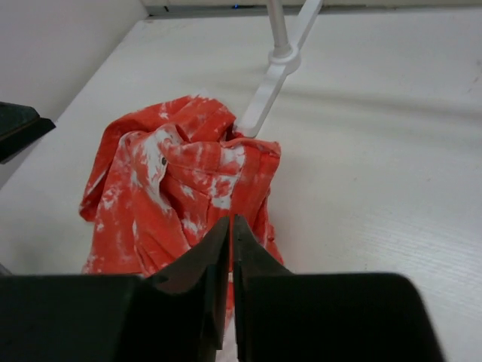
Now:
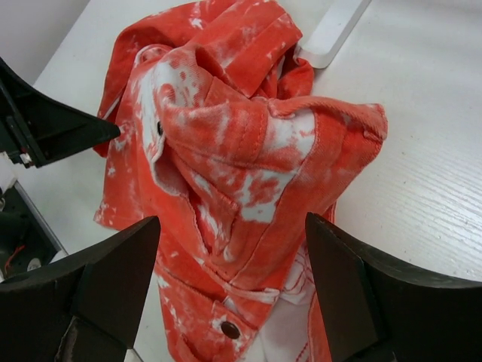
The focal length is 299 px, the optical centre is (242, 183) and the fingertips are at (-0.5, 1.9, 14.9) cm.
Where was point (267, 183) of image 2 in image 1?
[224, 183]
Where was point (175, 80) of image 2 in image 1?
[170, 137]
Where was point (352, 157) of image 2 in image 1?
[266, 167]
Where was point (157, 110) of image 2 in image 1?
[162, 151]
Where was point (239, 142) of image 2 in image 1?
[208, 159]
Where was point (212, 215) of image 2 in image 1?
[192, 220]
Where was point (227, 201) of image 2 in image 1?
[203, 195]
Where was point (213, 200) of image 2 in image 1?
[195, 200]
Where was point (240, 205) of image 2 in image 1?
[211, 196]
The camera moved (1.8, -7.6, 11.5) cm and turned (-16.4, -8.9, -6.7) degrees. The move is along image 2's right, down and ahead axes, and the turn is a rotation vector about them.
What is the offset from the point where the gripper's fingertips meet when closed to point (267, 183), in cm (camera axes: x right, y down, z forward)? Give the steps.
Match in image 1: (224, 183)
Lens distortion: small
With the camera's turn undone = (224, 183) rotated by (16.4, 8.9, 6.7) degrees = (276, 95)
Parallax in y = 95 - 183 = -88 px
Pixels from centre = 95 - 183 = -88 px
Depth = (focal length · move down - pixels from centre · move ahead) / parallax = (299 · (-7.6) - (-88) · 11.5) / (-88) = (-2272.4 - (-1012)) / (-88) = -1260.4 / (-88) = 14.3 cm
Right of the camera = (x - centre x) · depth / focal length = (267 - 242) · 14.3 / 299 = 1.2 cm
Down from the camera = (y - centre y) · depth / focal length = (183 - 183) · 14.3 / 299 = 0.0 cm
From the fingertips = (right, down, depth) - fingertips = (1.2, 0.0, 14.3) - (-0.5, 1.9, 14.9) = (1.7, -1.9, -0.6) cm
Between the fingers? maybe
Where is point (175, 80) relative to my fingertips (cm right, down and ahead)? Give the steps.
Match in image 1: (170, 137)
Lens distortion: small
With the camera's turn undone = (170, 137) rotated by (16.4, 8.9, 6.7) degrees = (225, 39)
Parallax in x = 225 - 175 = 50 px
Pixels from centre = 225 - 242 = -17 px
Depth = (focal length · move right - pixels from centre · move ahead) / parallax = (299 · 1.8 - (-17) · 11.5) / 50 = (538.2 - (-195.5)) / 50 = 733.7 / 50 = 14.7 cm
Right of the camera = (x - centre x) · depth / focal length = (175 - 242) · 14.7 / 299 = -3.3 cm
Down from the camera = (y - centre y) · depth / focal length = (80 - 183) · 14.7 / 299 = -5.1 cm
From the fingertips = (right, down, depth) - fingertips = (-3.3, -5.1, 14.7) - (-0.5, 1.9, 14.9) = (-2.8, -7.0, -0.2) cm
Between the fingers? no
